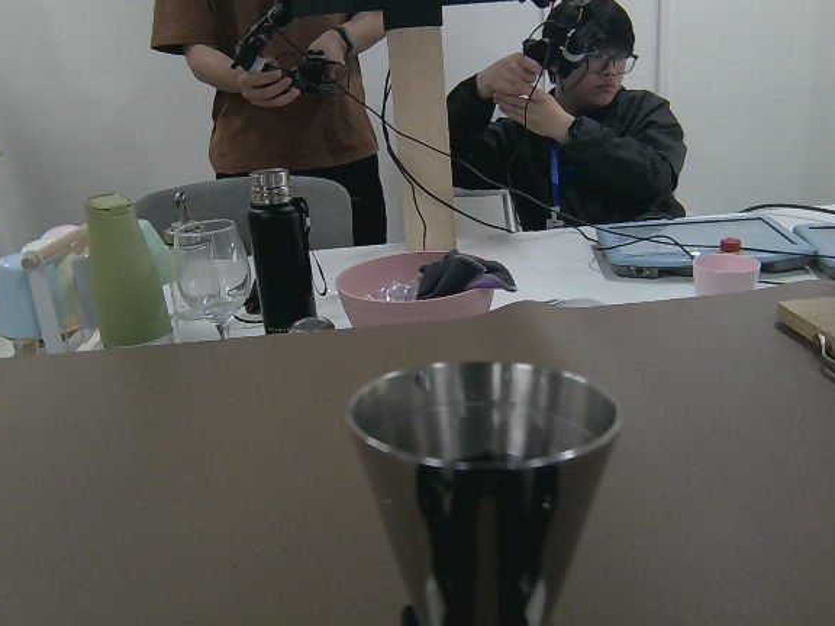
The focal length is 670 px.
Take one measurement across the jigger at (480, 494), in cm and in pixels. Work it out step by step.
True size ≈ 3.7 cm
Edges: (374, 494), (593, 494)
Size in the image = 593 − 374 = 219 px
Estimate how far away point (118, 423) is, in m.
0.50
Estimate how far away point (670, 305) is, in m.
0.65
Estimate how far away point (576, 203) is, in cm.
150.5
